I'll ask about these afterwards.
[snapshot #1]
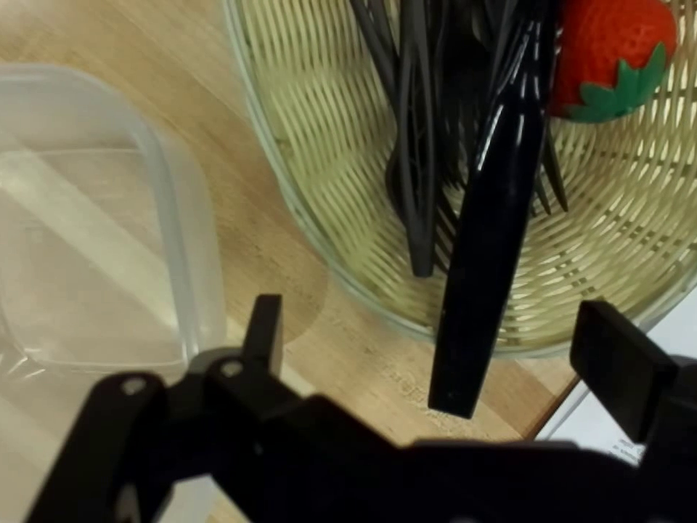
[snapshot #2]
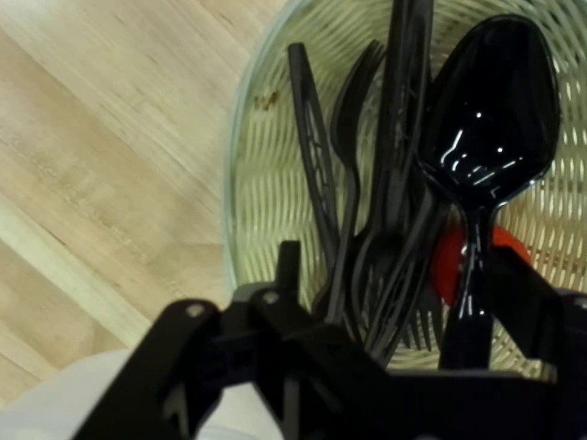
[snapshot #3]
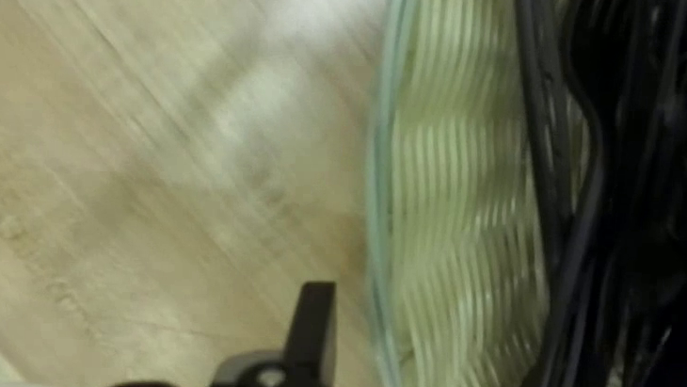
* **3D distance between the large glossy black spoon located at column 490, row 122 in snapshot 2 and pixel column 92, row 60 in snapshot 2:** 198 mm
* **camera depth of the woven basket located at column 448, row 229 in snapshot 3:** 195 mm
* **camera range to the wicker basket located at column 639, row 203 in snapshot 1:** 200 mm
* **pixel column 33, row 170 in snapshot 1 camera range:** 251 mm
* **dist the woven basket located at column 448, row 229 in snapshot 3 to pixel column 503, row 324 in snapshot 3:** 36 mm
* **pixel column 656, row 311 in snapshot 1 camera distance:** 183 mm
